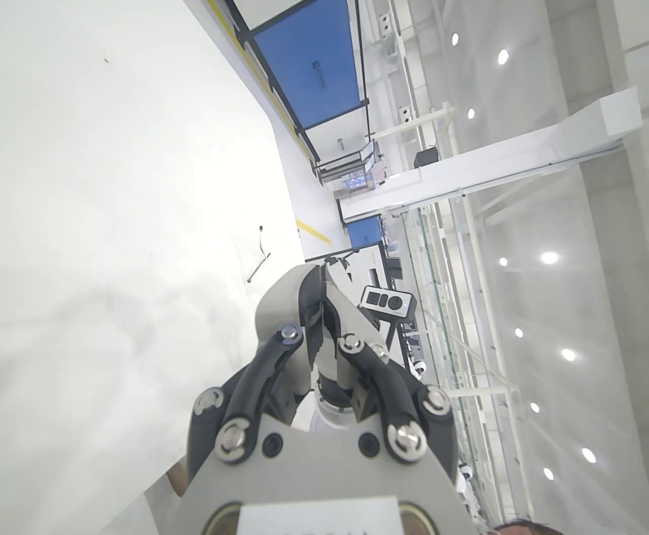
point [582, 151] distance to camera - 236 cm
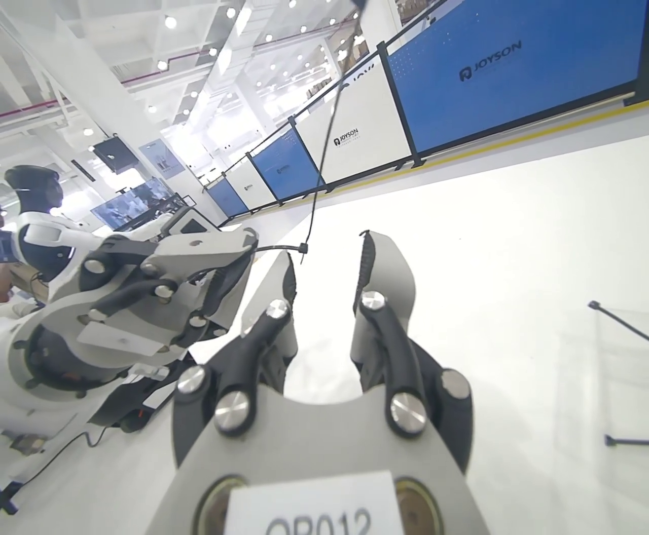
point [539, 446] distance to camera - 14 cm
